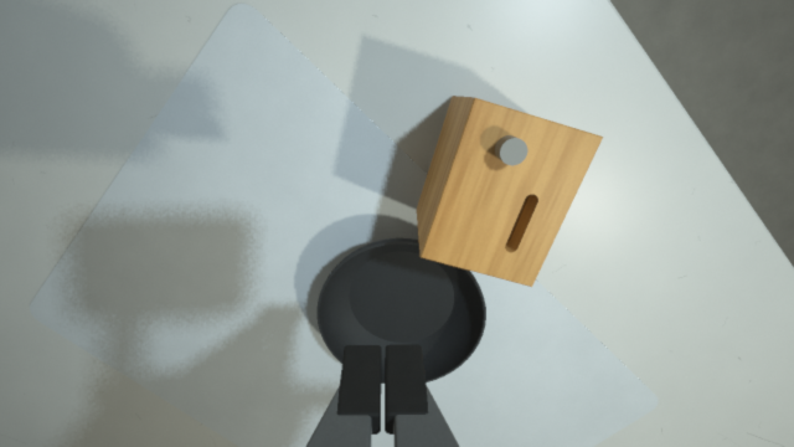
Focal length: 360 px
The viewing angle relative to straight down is 20 deg.
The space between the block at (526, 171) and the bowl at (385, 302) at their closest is 1 centimetre.
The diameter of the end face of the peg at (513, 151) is 1 centimetre.
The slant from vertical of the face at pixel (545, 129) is 90 deg.
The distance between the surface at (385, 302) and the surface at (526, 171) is 13 centimetres.
